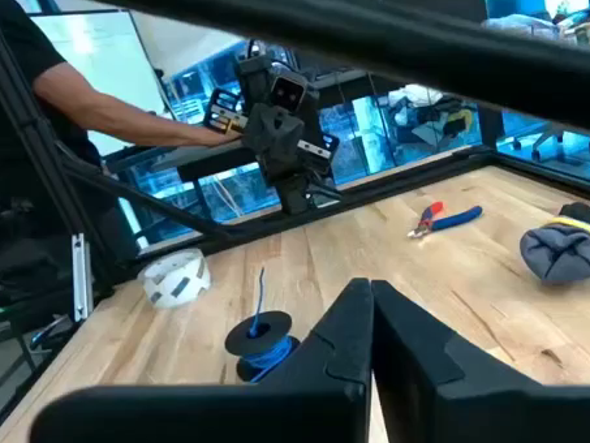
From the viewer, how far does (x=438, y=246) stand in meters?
0.520

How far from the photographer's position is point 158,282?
609 millimetres

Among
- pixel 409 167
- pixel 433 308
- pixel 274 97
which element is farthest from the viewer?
pixel 409 167

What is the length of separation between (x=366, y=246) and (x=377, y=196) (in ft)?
0.650

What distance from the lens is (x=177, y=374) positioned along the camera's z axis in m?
0.448

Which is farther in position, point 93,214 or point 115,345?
point 93,214

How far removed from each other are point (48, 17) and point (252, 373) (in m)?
3.052

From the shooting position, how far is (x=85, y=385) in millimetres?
488

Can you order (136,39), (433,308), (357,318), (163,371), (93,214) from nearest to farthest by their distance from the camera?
(357,318)
(433,308)
(163,371)
(93,214)
(136,39)

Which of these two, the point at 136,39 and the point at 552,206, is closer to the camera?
the point at 552,206

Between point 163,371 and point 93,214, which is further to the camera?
point 93,214

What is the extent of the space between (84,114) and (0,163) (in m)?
0.171

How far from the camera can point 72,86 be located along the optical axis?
29.79 inches

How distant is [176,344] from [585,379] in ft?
1.360

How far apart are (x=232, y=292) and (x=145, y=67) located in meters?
3.042

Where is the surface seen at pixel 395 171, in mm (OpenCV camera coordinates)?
(215, -107, 884)

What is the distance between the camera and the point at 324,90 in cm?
101.2

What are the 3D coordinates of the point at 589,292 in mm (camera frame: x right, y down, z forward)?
(262, 63, 351)

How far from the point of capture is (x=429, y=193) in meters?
0.710

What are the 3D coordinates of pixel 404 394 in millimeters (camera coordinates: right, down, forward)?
(19, 29, 70)

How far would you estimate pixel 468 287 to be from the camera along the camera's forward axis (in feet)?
1.375

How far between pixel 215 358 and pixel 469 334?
0.258 metres

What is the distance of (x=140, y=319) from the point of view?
606mm
